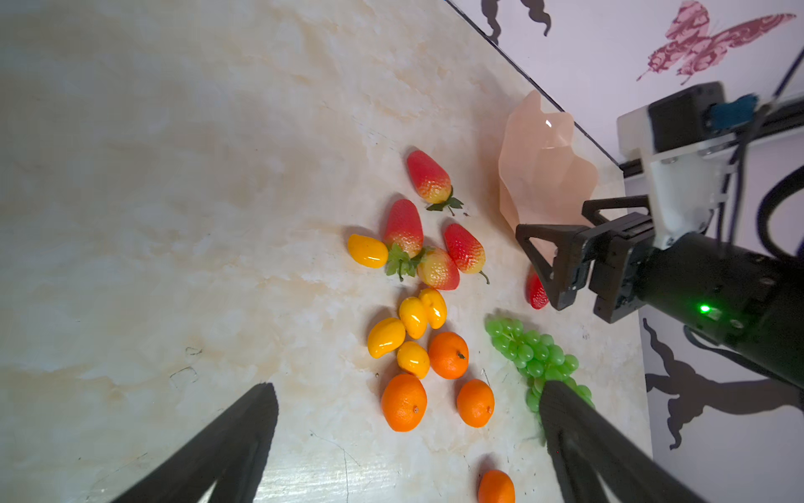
Question: In this wrist-cam shot, should you move up or down to point straight at the small strawberry at (428, 175)? Use a full sentence.
Answer: Going by the hand-eye camera, the hand must shift toward the small strawberry at (428, 175) up.

Question: Project the fingertip-to-small strawberry at (428, 175) vector onto the approach axis: how long is it in mm? Use a full sentence.
Answer: In the gripper's forward direction, the gap from the tips to the small strawberry at (428, 175) measures 230 mm.

Question: Is the small strawberry at (428, 175) left or right of the gripper, and by how much in mm? Use a full sentence.
Answer: The horizontal offset in the image from the tool tip to the small strawberry at (428, 175) is 26 mm right.

